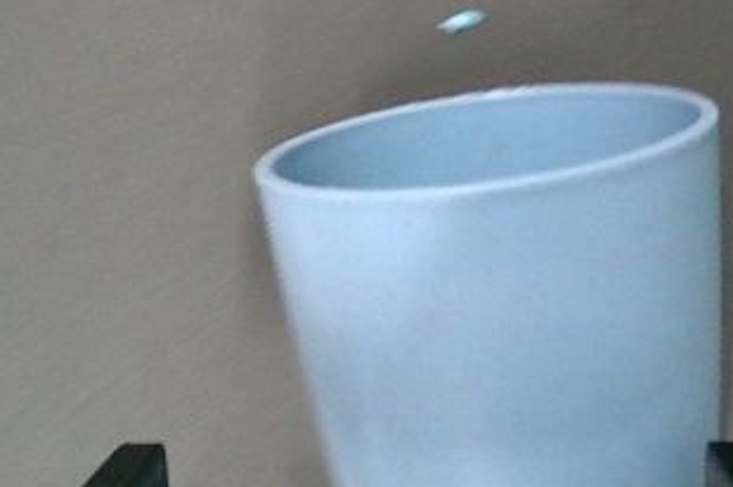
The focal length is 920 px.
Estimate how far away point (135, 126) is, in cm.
19.2
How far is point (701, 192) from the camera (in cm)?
17.2
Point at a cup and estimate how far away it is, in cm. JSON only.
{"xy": [497, 261], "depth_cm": 14.3}
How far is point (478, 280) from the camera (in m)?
0.143
